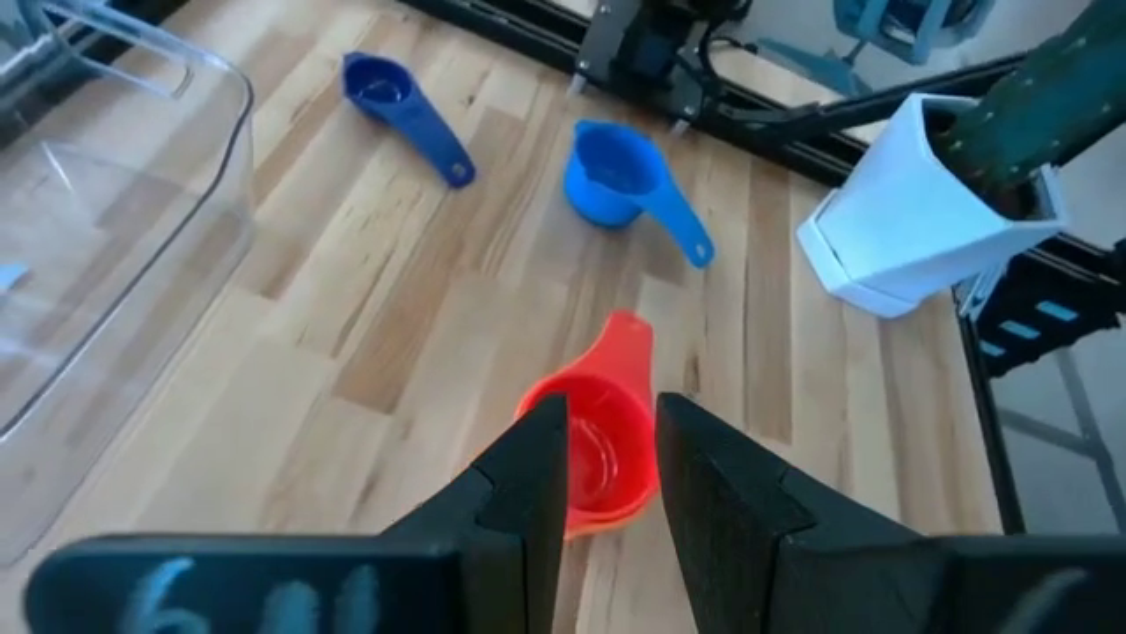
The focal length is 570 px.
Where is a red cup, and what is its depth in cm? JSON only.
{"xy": [599, 448], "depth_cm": 34.5}
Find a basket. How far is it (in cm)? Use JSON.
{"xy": [106, 212], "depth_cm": 34.1}
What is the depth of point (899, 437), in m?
0.44
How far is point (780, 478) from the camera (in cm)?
7.2
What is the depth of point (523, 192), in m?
0.46
